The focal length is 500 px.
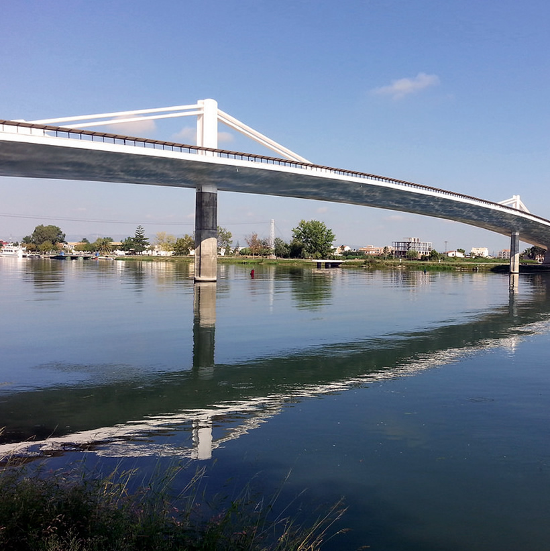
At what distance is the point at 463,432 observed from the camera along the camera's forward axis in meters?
9.49

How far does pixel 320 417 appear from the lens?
1033 cm

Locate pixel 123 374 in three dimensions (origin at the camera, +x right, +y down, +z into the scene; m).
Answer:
(-4.22, 2.74, 13.80)

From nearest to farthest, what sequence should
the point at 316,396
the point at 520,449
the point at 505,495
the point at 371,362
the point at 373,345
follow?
the point at 505,495 → the point at 520,449 → the point at 316,396 → the point at 371,362 → the point at 373,345

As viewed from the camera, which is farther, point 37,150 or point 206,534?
point 37,150

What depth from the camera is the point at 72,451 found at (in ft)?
26.6

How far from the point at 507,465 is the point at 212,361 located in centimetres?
956

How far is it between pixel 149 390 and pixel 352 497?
6.75 metres

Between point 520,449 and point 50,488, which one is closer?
point 50,488

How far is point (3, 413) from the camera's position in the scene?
1012cm

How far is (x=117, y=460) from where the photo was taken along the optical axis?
777cm

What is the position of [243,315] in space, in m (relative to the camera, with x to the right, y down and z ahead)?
(-1.75, 2.18, 27.36)

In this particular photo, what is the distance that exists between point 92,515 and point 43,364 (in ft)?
35.4

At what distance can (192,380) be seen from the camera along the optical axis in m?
13.2

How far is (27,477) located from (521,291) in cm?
5372

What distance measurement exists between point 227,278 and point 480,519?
199ft

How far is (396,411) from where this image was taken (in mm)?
10773

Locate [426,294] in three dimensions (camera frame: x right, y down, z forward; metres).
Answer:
(13.45, 1.73, 44.22)

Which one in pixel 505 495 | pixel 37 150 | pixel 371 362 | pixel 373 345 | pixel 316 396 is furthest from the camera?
pixel 37 150

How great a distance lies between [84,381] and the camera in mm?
12930

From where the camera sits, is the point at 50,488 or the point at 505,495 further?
the point at 505,495

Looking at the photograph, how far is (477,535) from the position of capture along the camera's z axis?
19.9 ft

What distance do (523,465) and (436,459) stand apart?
54.6 inches
